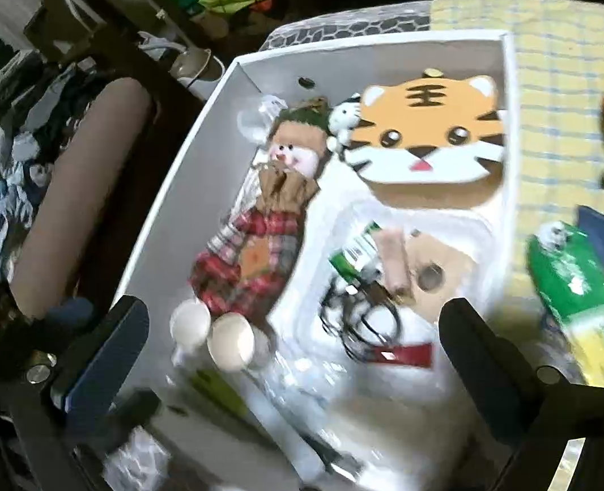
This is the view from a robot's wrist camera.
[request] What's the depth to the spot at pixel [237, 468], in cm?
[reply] 22.7 cm
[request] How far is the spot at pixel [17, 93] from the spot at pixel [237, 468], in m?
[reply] 1.100 m
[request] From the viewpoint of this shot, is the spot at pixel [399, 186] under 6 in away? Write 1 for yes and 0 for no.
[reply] 0
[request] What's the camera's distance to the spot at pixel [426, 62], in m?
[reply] 0.279 m
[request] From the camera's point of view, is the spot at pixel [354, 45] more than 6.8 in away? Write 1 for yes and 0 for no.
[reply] 1
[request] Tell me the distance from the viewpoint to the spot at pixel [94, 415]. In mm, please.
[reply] 73 mm
